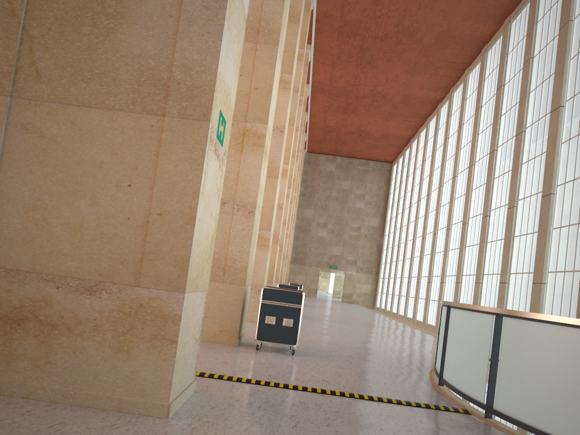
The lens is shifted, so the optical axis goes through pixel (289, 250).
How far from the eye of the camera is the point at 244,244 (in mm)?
12541

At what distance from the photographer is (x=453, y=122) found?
117 feet

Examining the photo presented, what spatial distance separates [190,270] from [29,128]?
103 inches

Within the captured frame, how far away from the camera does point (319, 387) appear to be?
8.70 meters

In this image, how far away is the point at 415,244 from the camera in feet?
139

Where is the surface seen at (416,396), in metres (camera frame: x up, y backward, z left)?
(-2.63, -8.99, -2.27)

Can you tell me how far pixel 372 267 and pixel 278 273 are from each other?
96.3 feet

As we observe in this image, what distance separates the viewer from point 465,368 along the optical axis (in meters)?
8.91

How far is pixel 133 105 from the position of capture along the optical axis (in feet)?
19.9

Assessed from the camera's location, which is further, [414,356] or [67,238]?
[414,356]

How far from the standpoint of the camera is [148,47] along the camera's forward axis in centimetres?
611

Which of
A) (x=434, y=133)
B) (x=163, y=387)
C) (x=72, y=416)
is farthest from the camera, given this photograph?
(x=434, y=133)

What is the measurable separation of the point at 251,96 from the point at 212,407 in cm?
866

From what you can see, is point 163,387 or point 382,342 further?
point 382,342

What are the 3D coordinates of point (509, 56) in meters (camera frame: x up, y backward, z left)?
(10.18, -26.37, -11.55)

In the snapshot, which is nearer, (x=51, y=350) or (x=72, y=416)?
(x=72, y=416)

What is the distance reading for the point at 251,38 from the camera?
12.9m

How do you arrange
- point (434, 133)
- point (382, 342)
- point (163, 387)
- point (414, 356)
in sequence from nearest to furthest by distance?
point (163, 387) < point (414, 356) < point (382, 342) < point (434, 133)

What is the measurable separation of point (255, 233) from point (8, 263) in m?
7.75

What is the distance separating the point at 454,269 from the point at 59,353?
92.3ft

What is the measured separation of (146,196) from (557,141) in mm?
18616

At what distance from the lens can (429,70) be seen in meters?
34.5

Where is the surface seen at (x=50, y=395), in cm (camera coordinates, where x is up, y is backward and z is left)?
(-168, -581, 278)
